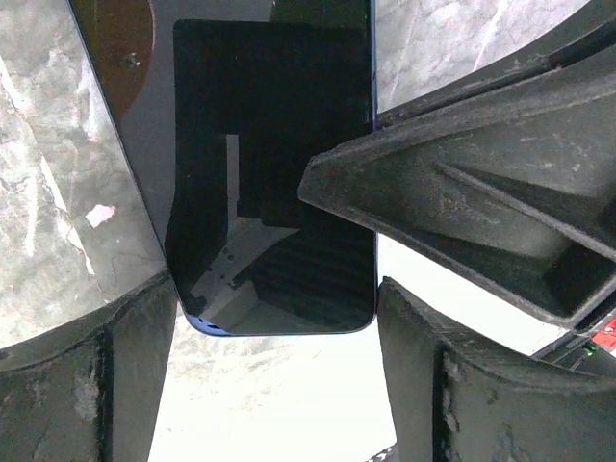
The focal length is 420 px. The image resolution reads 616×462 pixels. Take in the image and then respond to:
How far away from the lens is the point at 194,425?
0.639 feet

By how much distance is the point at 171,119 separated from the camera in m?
0.114

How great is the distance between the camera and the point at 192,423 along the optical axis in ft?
0.632

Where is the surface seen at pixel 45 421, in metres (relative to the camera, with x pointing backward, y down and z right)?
(-0.067, 0.032, -0.044)

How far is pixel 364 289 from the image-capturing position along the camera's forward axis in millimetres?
140

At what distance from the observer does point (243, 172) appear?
0.398 ft

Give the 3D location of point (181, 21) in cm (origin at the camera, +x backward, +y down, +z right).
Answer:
(-10.5, -5.4, -3.3)

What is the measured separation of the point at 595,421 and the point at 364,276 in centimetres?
9.3

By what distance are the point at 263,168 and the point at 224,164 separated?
0.037ft

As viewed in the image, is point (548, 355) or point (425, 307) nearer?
point (425, 307)

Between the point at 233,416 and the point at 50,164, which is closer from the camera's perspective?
the point at 50,164

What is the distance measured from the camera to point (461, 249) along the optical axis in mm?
113

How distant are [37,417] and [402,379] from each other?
0.281 feet

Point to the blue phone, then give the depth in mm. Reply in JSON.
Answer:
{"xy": [254, 173], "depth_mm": 122}

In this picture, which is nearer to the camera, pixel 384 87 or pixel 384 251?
pixel 384 87

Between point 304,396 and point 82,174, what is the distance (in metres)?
0.167

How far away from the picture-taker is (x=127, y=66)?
107mm

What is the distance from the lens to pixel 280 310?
0.467 ft
